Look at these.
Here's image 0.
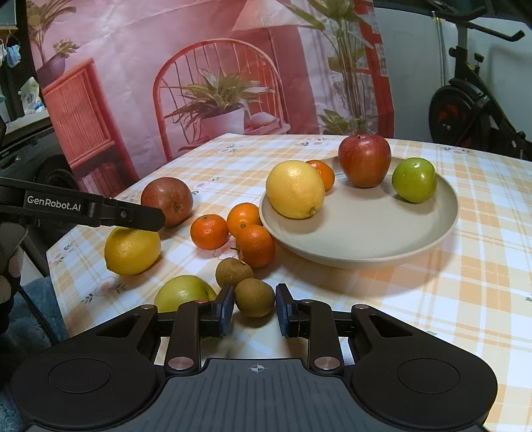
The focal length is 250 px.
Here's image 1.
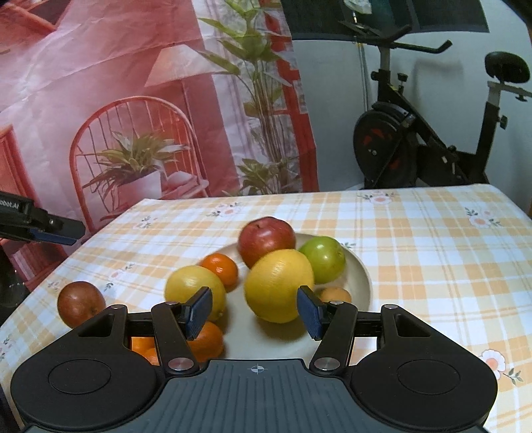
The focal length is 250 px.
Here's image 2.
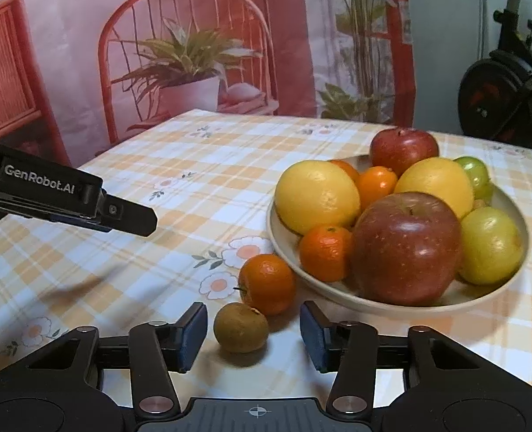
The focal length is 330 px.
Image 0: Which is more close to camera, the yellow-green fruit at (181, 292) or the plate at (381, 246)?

the yellow-green fruit

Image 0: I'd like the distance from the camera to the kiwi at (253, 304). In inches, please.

5.2 in

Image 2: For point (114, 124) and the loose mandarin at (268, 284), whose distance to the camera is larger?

point (114, 124)

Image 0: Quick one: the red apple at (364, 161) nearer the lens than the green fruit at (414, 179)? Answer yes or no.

no

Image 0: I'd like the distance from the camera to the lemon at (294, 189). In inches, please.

8.5 in

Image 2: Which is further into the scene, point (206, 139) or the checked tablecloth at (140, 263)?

point (206, 139)

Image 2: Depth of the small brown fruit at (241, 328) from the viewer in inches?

6.1 in

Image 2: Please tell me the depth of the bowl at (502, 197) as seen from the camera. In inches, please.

8.3 in

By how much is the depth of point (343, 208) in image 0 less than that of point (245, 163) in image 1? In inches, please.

24.7 in

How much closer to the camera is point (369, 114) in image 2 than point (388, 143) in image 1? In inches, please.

5.5 in

